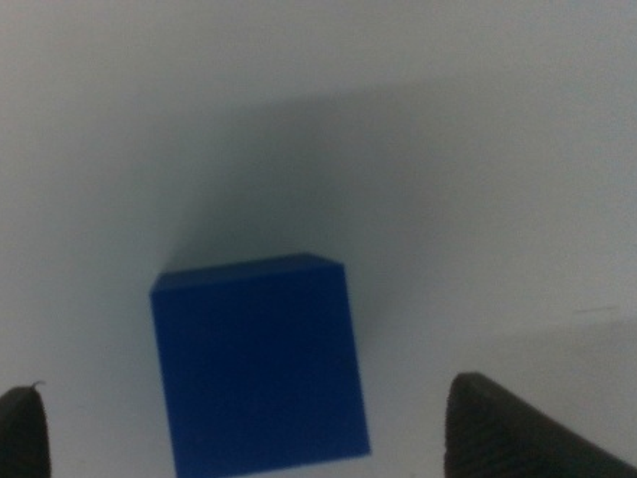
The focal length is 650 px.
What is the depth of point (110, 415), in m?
0.205
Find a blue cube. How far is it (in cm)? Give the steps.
Location: (259, 366)
Edges: (162, 381), (356, 353)
Span in the image = √((356 − 162)² + (381 − 353)²) = 196 px
Actual span ≈ 4.8 cm
Depth = focal length × actual span / span in the image = 650 × 4.8 / 196 = 15.9 cm
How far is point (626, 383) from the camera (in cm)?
21.6
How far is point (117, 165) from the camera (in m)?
0.200
